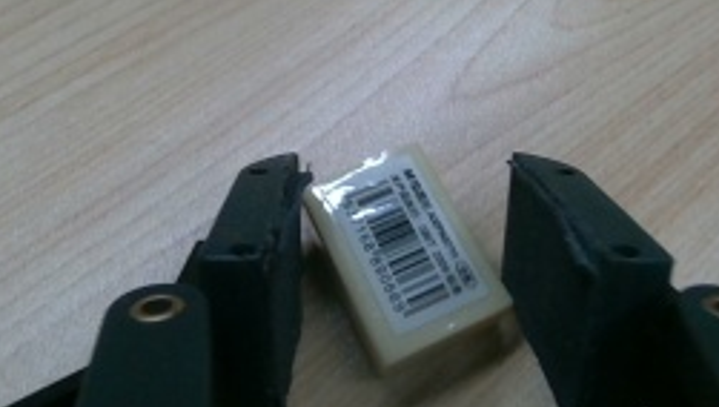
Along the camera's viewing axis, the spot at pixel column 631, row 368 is 7.2cm out.
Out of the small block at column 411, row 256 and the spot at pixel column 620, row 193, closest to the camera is the small block at column 411, row 256.
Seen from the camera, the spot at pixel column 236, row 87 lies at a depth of 12.8cm.
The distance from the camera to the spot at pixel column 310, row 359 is 10.5cm.
